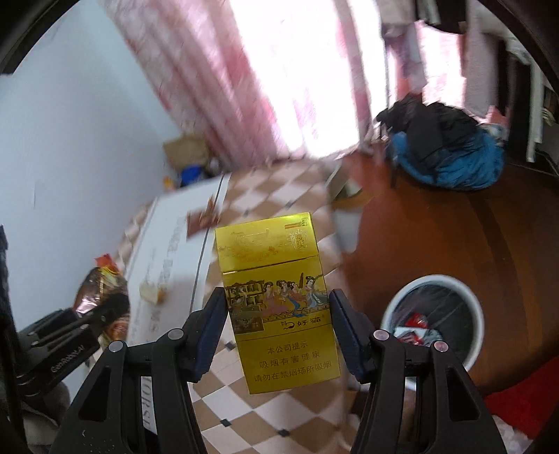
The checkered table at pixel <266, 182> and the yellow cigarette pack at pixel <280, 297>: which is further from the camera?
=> The checkered table.
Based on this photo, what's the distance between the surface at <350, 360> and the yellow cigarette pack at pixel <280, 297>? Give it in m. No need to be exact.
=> Around 0.05 metres.
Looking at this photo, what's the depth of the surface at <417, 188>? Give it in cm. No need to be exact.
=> Around 80 centimetres.
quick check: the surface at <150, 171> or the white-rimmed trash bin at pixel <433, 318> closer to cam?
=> The white-rimmed trash bin at pixel <433, 318>.
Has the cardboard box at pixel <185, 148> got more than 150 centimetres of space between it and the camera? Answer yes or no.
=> No.
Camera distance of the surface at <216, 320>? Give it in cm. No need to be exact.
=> Around 10 centimetres.
